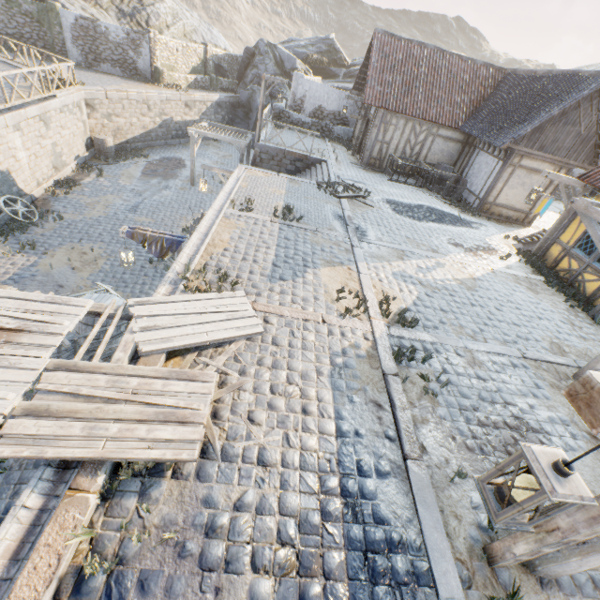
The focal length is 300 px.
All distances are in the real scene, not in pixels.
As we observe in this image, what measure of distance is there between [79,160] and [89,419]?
1873 centimetres

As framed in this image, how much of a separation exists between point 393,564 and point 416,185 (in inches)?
659

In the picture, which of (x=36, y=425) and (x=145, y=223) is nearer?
(x=36, y=425)

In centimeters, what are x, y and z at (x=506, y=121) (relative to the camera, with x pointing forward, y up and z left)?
(1355, 806, -933)

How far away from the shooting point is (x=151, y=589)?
8.83ft

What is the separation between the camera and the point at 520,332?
7363 mm

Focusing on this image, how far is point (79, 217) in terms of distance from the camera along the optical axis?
42.2 ft

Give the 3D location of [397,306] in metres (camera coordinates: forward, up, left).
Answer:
(7.05, -0.14, -2.28)

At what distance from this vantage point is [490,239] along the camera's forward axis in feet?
40.4

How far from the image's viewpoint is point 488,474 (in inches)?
79.8

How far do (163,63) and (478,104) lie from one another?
2303 centimetres

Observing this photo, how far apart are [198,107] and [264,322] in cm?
2557

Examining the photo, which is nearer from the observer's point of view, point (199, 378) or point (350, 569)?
point (350, 569)

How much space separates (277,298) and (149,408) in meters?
3.25

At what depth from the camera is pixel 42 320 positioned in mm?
4273

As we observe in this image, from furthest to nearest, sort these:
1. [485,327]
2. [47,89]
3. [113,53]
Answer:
[113,53], [47,89], [485,327]

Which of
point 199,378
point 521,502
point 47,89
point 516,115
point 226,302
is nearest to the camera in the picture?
point 521,502

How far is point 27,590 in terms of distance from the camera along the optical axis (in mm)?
2428

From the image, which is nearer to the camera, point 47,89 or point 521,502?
point 521,502

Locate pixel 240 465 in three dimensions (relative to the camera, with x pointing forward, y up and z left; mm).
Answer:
(3643, -2009, 723)

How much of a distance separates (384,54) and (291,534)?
20453 millimetres

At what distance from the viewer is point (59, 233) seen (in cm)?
1166

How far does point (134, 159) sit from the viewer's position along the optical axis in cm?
1923
